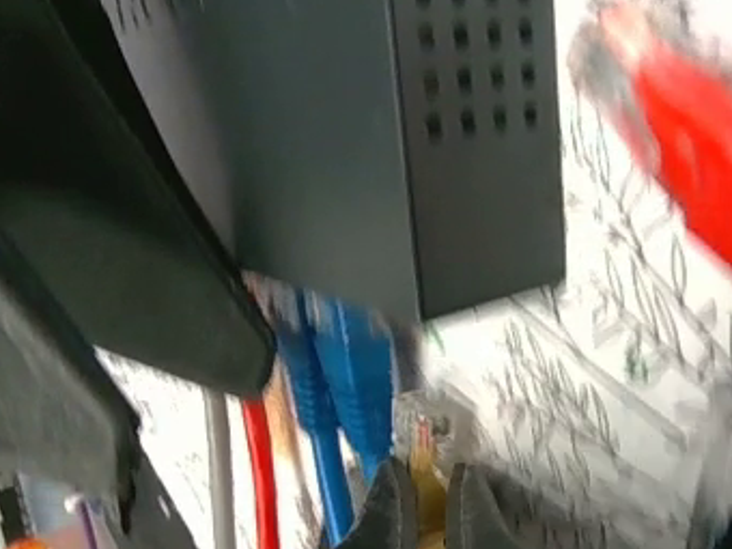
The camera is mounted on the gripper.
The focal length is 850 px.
How far is pixel (138, 57) from me, looking through this camera? Roughly is fine.
18 cm
How far into the scene is pixel (588, 367), counting from the camera? Roughly is fine.
12 cm
How far away does pixel (429, 276) sit from the point where this was shot? Roughly is fine.
10 cm
How far does pixel (444, 100) lie from the point of view of this shot? Roughly is fine.
10 cm
How far away does pixel (511, 59) sit from the point where this was shot? Roughly is fine.
11 cm
Based on this photo, what's the distance between pixel (444, 100) and pixel (588, 367)? Roughly is fine.
4 cm
Distance of pixel (662, 242) from the lens? Roughly is fine.
10 cm
How far is it from pixel (474, 1) over to pixel (138, 57)? Roughly is fine.
9 cm
